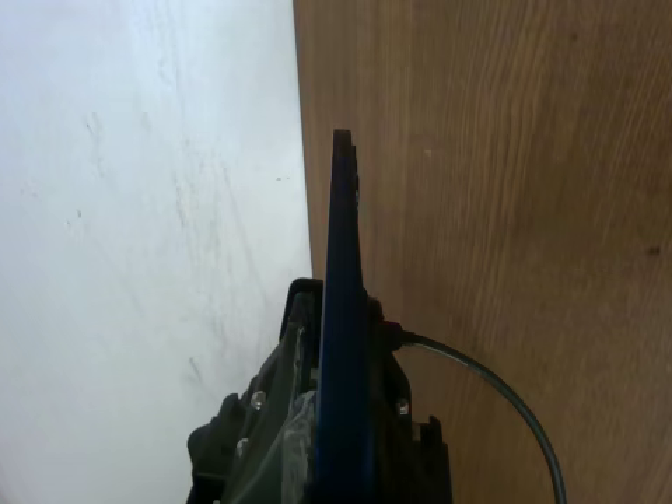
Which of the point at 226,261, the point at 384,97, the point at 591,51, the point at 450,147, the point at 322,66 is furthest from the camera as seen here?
the point at 226,261

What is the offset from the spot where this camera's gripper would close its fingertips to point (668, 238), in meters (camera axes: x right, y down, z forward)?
(0.192, -0.042, 0.162)

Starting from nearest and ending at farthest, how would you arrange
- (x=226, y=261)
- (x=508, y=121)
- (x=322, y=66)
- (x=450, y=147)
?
1. (x=508, y=121)
2. (x=450, y=147)
3. (x=322, y=66)
4. (x=226, y=261)

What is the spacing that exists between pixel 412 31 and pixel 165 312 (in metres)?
0.35

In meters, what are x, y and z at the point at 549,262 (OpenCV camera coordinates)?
(0.155, 0.008, 0.322)

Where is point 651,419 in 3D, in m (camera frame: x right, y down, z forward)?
(0.219, 0.116, 0.305)

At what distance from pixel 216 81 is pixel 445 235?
0.25 m

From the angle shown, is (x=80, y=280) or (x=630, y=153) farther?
(x=80, y=280)

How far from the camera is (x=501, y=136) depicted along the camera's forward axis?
1.036ft

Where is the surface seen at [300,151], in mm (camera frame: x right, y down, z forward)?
(-38, -110, 502)

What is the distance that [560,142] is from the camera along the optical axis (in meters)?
0.28

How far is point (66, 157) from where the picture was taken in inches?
14.02

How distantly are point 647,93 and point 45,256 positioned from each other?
0.43m

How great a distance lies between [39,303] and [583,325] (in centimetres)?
42.7

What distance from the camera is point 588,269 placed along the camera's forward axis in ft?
0.99

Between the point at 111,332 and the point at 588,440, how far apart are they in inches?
16.73

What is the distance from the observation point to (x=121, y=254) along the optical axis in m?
0.41

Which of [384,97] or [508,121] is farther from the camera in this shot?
[384,97]

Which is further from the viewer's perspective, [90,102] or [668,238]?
[90,102]

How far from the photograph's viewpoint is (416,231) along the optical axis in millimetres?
415

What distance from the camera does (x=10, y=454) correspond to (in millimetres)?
410

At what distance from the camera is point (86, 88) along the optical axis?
0.35 meters

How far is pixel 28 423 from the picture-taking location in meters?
0.41

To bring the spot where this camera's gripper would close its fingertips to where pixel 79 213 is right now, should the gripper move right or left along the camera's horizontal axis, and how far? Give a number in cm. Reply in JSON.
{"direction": "left", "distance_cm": 21.3}

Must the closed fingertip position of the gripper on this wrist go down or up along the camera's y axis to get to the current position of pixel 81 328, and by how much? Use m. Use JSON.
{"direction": "down", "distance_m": 0.034}

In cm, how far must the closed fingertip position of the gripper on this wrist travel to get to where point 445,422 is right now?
43.1

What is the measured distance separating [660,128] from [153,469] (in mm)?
576
